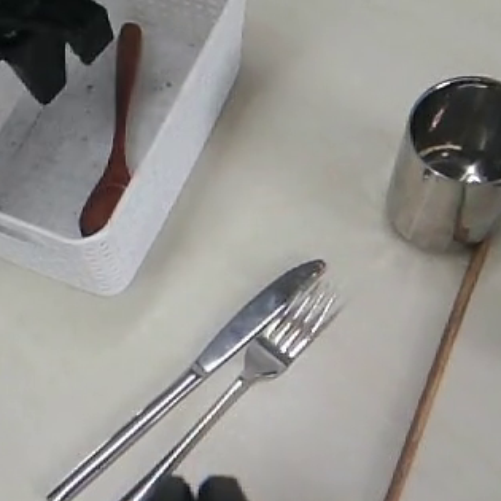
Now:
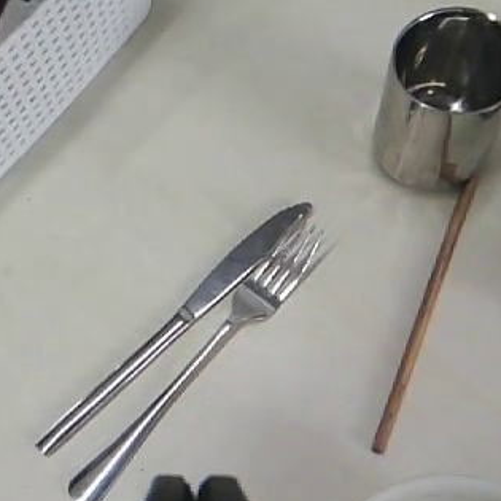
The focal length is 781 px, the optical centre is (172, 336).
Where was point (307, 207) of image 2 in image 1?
[320, 264]
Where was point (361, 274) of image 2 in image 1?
[373, 333]
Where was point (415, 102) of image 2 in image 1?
[429, 170]
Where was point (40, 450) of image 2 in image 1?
out of view
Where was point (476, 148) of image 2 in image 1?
[489, 213]
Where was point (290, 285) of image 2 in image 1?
[301, 343]
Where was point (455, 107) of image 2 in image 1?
[470, 170]
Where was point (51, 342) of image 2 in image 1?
[64, 393]
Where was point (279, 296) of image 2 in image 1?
[289, 354]
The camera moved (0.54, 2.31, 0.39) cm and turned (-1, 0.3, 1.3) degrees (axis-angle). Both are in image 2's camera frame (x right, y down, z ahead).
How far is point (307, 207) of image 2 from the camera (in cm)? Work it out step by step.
Same point in image 1: (320, 264)
Lens distortion: small
Corrected for the turn = (320, 264) rotated by (1, -0.3, -1.3) degrees = (314, 247)
Shift in y = 247 - 207 = 40 px
Pixels from centre = 247 - 336 = -89 px
Depth = (focal length * move down - pixels from centre * move ahead) / shift = (781 * 2.31 - (-89) * 0.39) / 40 = (1804.11 - (-34.71)) / 40 = 1838.82 / 40 = 46.0 cm
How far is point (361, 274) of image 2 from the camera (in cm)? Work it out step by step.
Same point in image 1: (373, 333)
Lens distortion: small
Corrected for the turn = (373, 333) rotated by (1, -0.3, -1.3) degrees = (368, 315)
Shift in y = 315 - 274 = 41 px
Pixels from centre = 315 - 336 = -21 px
Depth = (focal length * move down - pixels from centre * move ahead) / shift = (781 * 2.31 - (-21) * 0.39) / 41 = (1804.11 - (-8.19)) / 41 = 1812.3 / 41 = 44.2 cm
